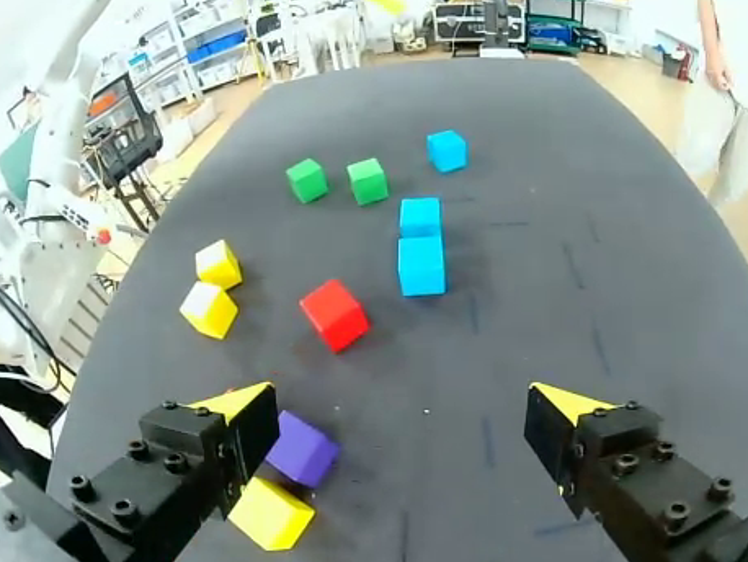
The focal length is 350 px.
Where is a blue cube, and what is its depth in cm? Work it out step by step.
Position in the image: (423, 275)
Edges: (419, 237), (423, 294)
Span in pixels = sqrt((423 - 419)**2 + (294 - 237)**2) = 57 px
True span ~ 4.0 cm
Distance from the camera = focal length * true span / span in pixels = 350 * 4.0 / 57 = 24.6 cm
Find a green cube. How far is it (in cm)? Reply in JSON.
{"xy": [368, 182], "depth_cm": 30.7}
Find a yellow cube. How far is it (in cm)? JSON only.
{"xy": [209, 307], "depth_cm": 22.1}
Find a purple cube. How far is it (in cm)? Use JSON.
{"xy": [302, 454], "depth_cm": 15.0}
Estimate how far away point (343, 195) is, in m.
0.339
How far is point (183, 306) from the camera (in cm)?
22.3
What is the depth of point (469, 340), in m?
0.218
